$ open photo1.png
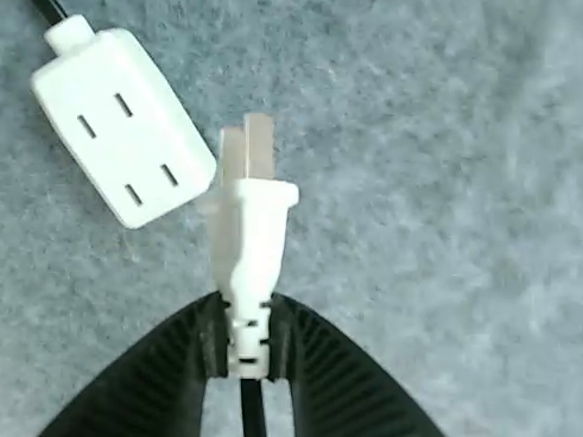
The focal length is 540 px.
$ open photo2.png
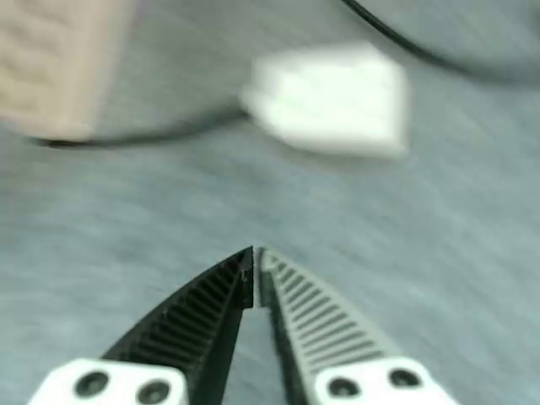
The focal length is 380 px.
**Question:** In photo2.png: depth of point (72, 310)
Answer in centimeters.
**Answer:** 17.0 cm.

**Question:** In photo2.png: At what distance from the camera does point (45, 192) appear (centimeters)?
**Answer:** 18.4 cm.

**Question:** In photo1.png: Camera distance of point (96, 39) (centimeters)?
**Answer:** 14.3 cm.

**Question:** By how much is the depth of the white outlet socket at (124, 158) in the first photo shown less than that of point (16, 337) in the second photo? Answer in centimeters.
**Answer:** 2.3 cm.

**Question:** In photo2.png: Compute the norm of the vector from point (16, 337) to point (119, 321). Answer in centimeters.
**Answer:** 5.3 cm.

